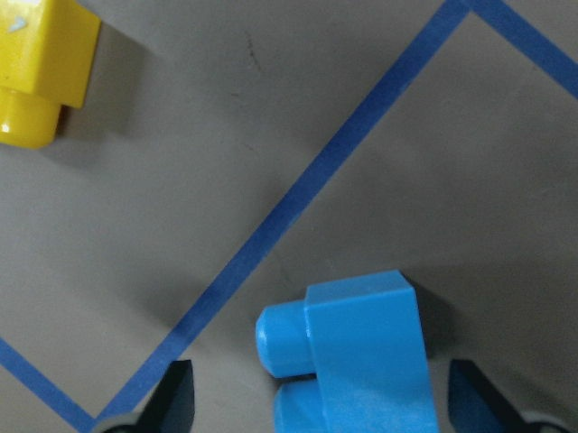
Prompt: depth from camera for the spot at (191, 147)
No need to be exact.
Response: 17 cm

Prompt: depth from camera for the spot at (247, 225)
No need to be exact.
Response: 17 cm

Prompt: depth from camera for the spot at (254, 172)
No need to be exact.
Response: 17 cm

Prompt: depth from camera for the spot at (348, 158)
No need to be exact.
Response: 17 cm

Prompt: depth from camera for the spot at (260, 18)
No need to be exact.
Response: 16 cm

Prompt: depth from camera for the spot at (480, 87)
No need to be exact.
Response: 16 cm

